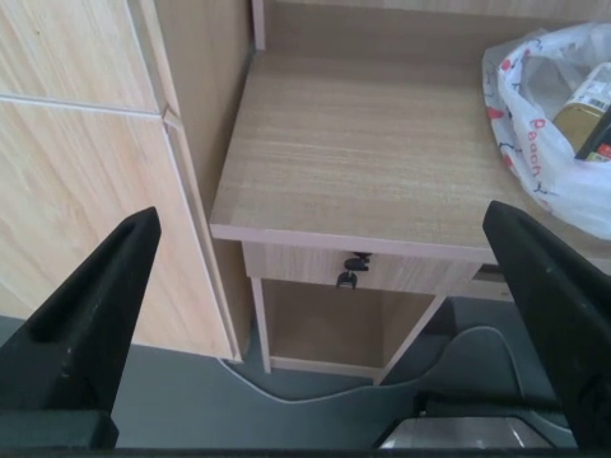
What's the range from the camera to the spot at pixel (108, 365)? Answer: 0.091 m.
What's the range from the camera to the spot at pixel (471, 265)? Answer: 0.523 m.
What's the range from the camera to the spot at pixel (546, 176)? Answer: 0.453 m.
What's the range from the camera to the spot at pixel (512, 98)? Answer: 0.514 m.
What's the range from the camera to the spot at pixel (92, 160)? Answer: 0.458 m.
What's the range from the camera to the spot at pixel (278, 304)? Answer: 1.046 m.
